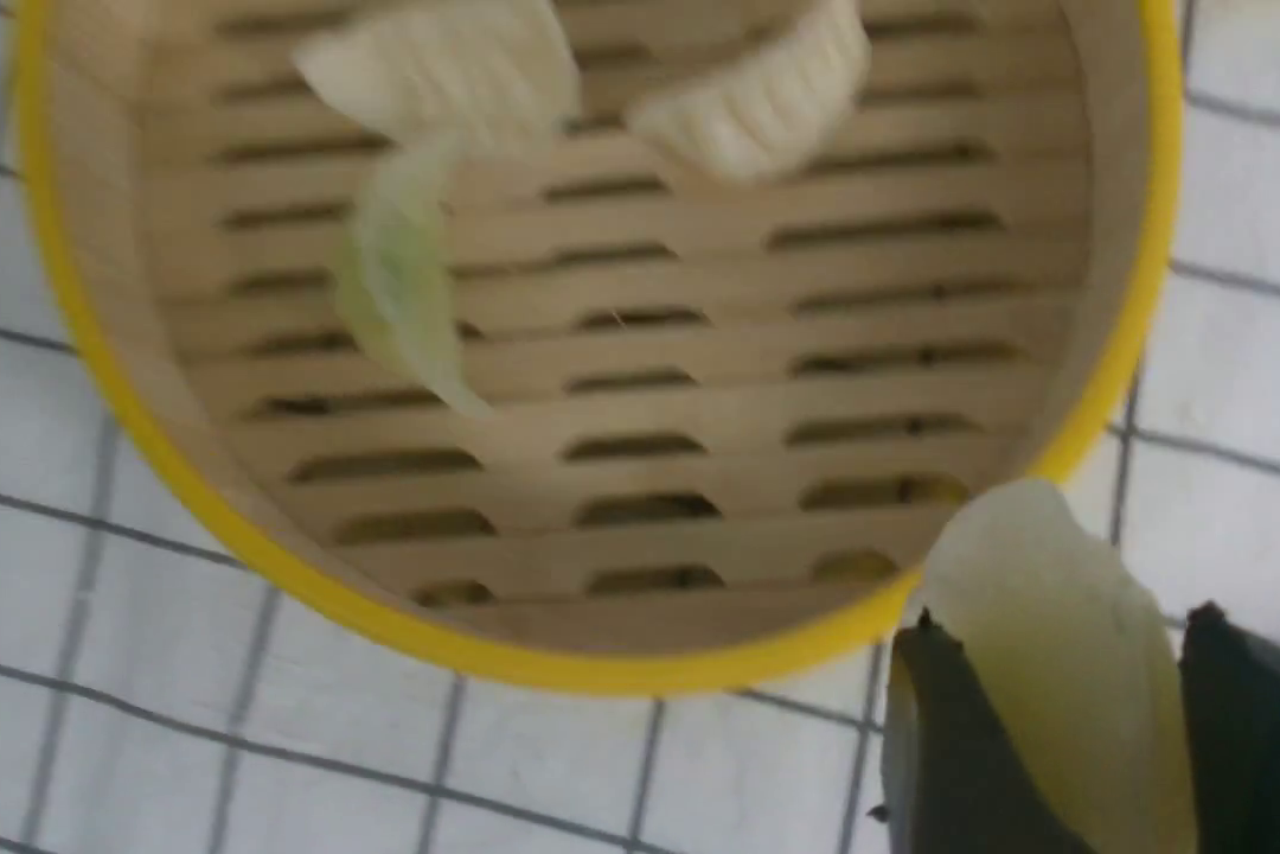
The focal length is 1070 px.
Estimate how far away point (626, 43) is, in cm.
23.1
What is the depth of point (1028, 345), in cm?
21.7
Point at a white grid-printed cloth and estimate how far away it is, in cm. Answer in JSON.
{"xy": [123, 707], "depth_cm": 25.3}
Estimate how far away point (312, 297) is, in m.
0.230
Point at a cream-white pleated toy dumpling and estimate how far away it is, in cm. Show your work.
Position in the image: (746, 120)
Edge pixels: (678, 157), (870, 48)
Size in the image = √((870 − 678)² + (157 − 48)²) = 221 px
Physical size ≈ 4.5 cm
Depth = focal length × physical size / size in the image = 1070 × 4.5 / 221 = 21.8 cm
